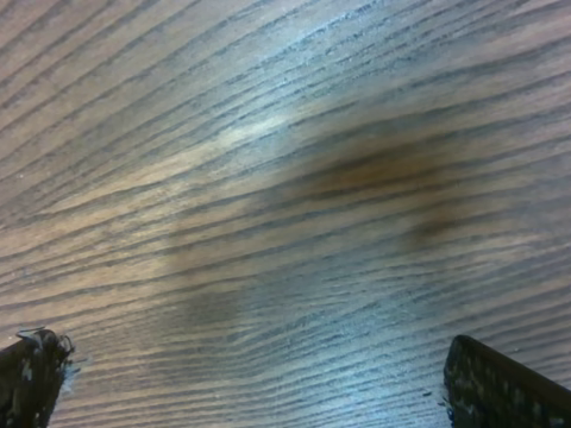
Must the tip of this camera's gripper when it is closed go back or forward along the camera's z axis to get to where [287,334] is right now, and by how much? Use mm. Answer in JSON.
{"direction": "forward", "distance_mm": 54}

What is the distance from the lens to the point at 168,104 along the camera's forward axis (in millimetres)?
136

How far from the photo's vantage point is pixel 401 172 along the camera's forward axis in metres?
0.129

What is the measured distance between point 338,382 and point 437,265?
0.059 metres

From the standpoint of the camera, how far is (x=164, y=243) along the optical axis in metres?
0.148

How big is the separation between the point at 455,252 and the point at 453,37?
68 mm

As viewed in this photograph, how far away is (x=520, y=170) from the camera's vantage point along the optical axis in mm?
124

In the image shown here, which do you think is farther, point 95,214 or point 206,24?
point 95,214

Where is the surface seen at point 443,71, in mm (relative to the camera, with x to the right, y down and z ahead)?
(48, -44, 121)

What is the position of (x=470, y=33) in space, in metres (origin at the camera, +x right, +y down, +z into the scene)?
(0.055, -0.054, 0.117)

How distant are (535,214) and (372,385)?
0.271 ft

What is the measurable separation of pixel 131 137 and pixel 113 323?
0.080 m

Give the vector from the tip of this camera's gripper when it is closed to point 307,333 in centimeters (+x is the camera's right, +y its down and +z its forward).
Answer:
(1.5, 1.1, 5.3)

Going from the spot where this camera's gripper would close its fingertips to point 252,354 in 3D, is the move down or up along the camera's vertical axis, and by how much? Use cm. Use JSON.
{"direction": "down", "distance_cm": 2.2}

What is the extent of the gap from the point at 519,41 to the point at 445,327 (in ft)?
0.309

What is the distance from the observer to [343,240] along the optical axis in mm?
137

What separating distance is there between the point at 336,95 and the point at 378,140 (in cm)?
2.0

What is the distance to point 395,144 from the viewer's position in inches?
5.02

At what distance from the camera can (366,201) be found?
133 mm

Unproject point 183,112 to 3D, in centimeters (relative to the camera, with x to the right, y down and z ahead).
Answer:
(-3.6, -3.6, 13.5)

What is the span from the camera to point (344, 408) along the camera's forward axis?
0.500ft

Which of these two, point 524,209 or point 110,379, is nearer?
point 524,209

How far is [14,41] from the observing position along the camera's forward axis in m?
0.139

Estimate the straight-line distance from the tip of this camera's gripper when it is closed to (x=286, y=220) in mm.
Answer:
55

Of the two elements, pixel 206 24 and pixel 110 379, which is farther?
pixel 110 379
